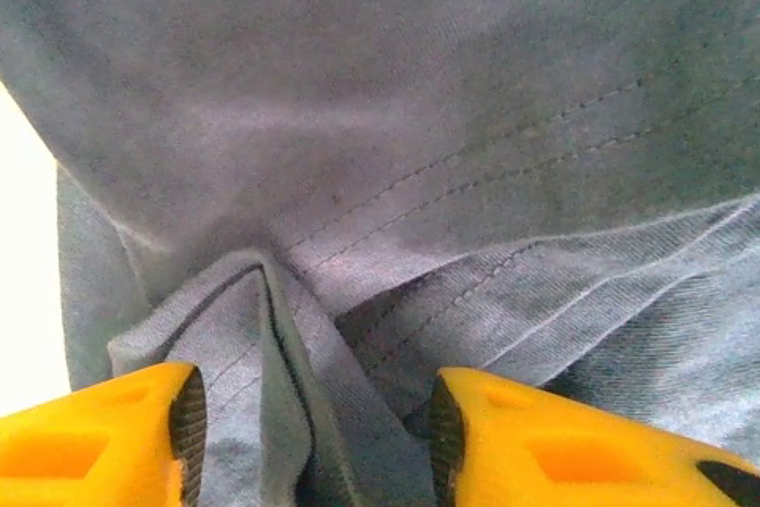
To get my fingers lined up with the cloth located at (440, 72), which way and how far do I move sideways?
It comes to 1.9cm to the right.

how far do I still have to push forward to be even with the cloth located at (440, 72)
Roughly 2.5cm.

